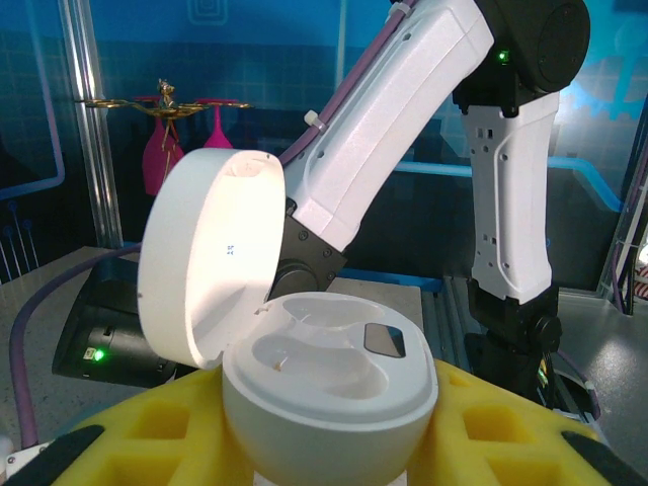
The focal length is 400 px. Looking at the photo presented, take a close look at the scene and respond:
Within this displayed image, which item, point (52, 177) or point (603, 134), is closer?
point (603, 134)

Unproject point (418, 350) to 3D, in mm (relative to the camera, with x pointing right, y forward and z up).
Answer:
(20, 83, -23)

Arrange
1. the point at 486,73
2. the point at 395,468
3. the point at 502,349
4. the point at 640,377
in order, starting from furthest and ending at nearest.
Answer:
the point at 640,377 → the point at 502,349 → the point at 486,73 → the point at 395,468

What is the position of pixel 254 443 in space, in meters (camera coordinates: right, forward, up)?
(-0.012, 0.071, -0.036)

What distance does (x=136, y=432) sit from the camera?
0.221 feet

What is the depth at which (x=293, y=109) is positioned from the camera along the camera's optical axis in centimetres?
72.7

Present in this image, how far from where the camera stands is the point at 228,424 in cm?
7.5

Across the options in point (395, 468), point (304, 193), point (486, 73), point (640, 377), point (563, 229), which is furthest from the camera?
point (563, 229)

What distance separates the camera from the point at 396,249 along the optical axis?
775 millimetres

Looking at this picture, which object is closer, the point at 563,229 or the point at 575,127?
the point at 575,127

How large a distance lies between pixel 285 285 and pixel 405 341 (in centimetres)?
15.0

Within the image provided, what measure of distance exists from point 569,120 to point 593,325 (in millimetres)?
336

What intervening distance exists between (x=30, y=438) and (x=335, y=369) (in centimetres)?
22.7

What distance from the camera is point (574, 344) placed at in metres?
0.573

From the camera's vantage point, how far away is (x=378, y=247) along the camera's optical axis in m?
0.781

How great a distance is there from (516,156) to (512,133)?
0.073 ft

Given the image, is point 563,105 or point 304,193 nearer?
point 304,193

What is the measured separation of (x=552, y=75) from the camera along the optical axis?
0.909 ft

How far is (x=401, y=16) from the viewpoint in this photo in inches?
10.49

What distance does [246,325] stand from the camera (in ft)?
0.288

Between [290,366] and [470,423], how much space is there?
0.035 metres

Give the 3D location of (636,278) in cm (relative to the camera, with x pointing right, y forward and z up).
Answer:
(54.2, 67.6, -6.3)

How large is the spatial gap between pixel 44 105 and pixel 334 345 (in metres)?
0.852
